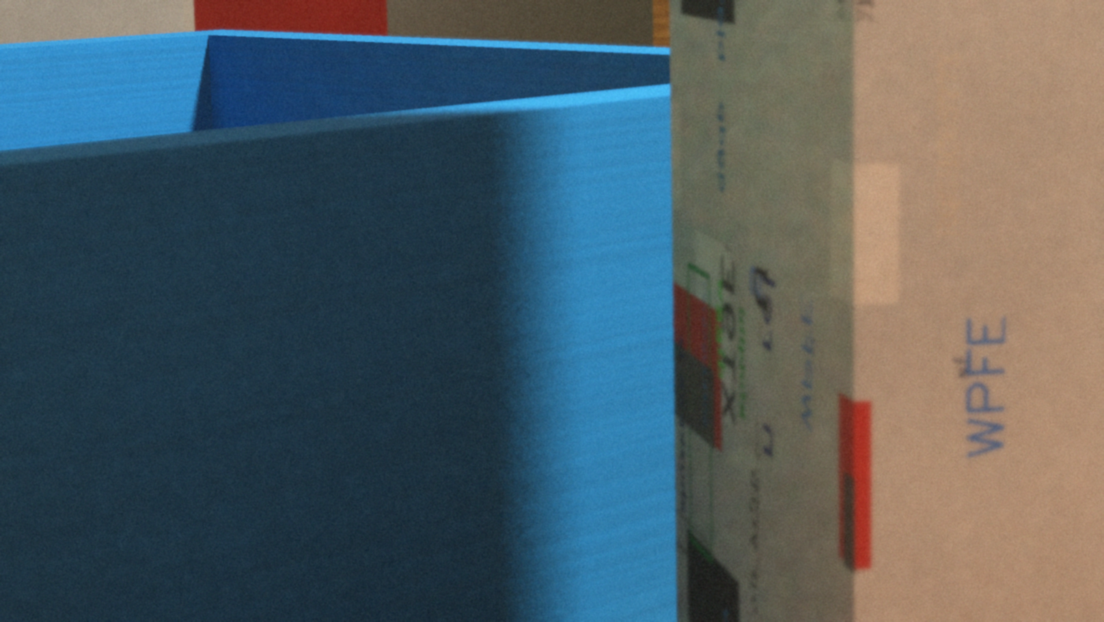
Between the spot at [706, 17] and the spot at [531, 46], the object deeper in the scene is the spot at [531, 46].
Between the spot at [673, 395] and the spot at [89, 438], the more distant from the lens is the spot at [673, 395].
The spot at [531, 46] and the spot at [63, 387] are 19.2 centimeters apart.
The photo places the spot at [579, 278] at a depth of 32.9 centimeters.
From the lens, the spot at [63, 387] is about 27.4 centimeters away.
